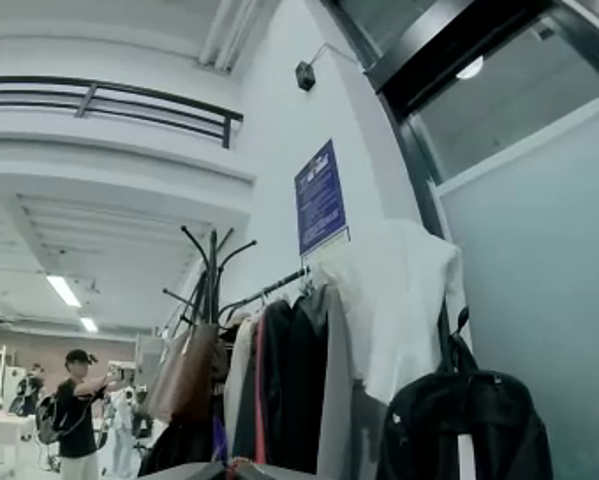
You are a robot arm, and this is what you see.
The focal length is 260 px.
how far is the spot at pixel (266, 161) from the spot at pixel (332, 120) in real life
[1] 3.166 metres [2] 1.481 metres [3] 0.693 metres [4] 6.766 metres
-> [3] 0.693 metres
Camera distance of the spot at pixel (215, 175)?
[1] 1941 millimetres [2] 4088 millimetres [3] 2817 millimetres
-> [1] 1941 millimetres
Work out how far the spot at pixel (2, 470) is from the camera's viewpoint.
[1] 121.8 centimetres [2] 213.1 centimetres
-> [1] 121.8 centimetres
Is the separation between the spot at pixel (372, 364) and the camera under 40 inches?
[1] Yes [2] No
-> [1] Yes
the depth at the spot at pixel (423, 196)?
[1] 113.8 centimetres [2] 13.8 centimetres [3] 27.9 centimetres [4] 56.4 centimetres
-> [1] 113.8 centimetres
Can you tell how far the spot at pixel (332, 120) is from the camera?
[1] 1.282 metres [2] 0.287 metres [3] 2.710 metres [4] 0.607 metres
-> [1] 1.282 metres
